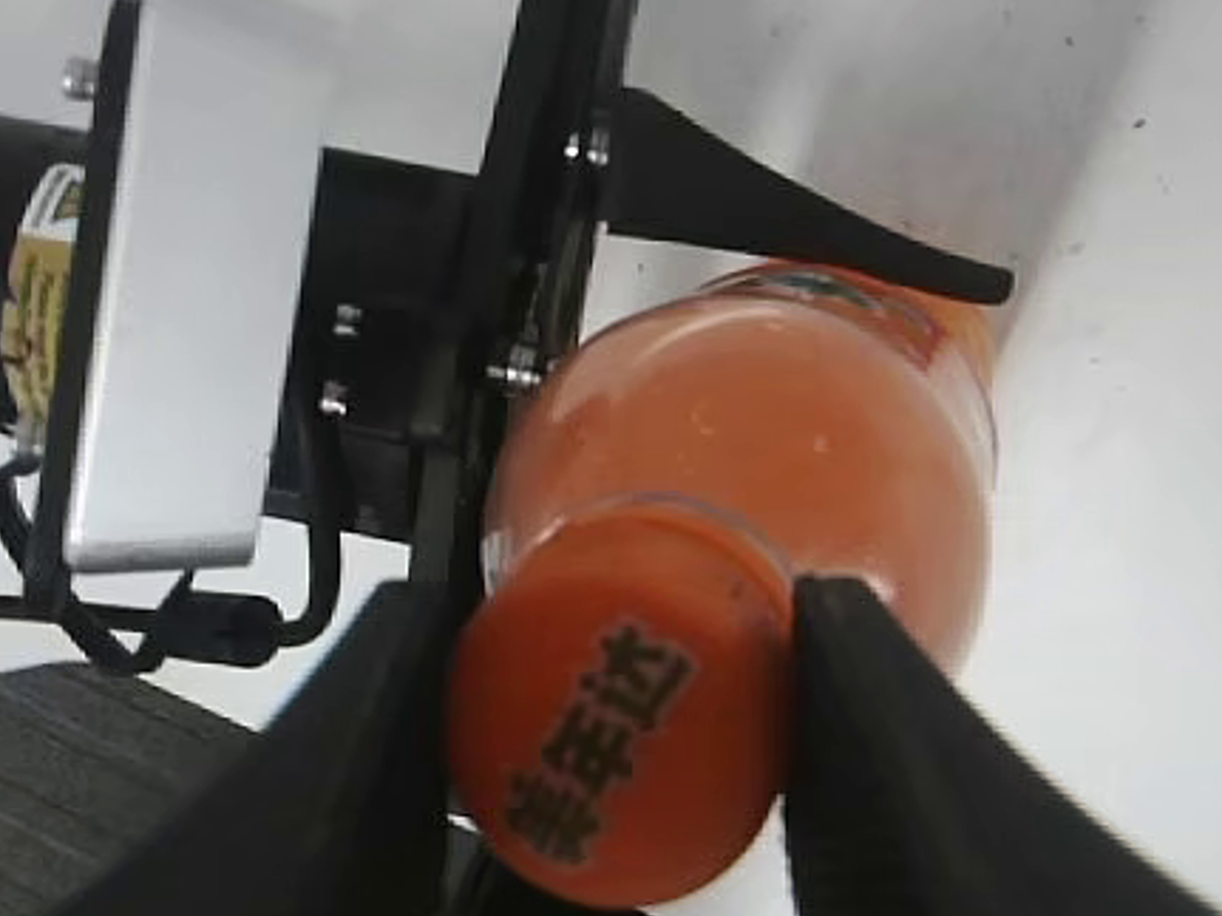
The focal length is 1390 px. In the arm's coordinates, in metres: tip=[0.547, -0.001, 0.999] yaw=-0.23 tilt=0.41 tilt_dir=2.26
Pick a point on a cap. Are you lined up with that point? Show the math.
Cap: at (619, 727)
Spot straight below the gripper: (625, 686)
Error right in the picture ≈ 0.004 m
Error up in the picture ≈ 0.003 m
Picture right, in the arm's axes = (cos(yaw), sin(yaw)) = (cos(-0.23), sin(-0.23)) = (0.974, -0.228)
Picture up, in the arm's axes = (-sin(yaw), cos(yaw)) = (0.228, 0.974)
Move = error right × picture right + error up × picture up = 0.004 × (0.974, -0.228) + 0.003 × (0.228, 0.974) = (0.005, 0.002) m
Goal = tip + move = (0.547, -0.001) + (0.005, 0.002) = (0.552, 0.001) m
Length of the move = √(0.005² + 0.002²) = 0.005 m
Lined up (within 0.02 m)? 0.005 < 0.02, so yes
